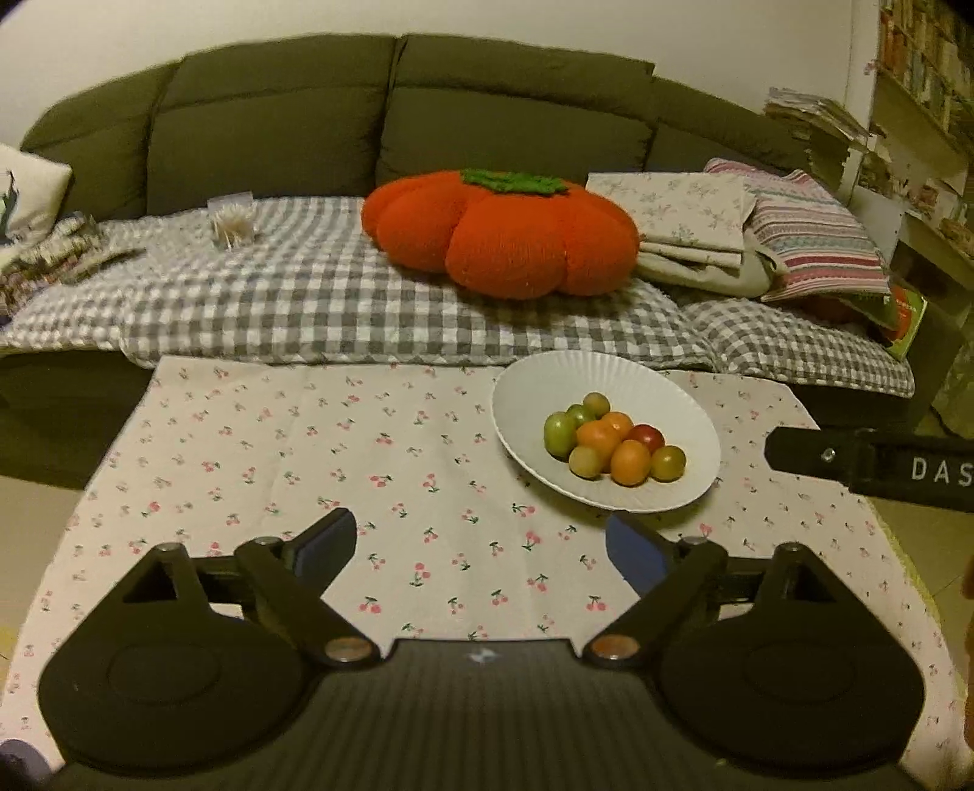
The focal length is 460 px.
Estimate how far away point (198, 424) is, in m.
0.38
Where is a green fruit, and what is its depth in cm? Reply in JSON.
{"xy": [559, 426], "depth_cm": 38.4}
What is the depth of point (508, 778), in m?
0.04
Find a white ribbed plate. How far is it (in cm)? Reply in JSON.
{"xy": [539, 386], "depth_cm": 43.8}
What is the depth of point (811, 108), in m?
0.77
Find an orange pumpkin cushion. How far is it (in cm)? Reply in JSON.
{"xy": [509, 234], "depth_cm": 45.5}
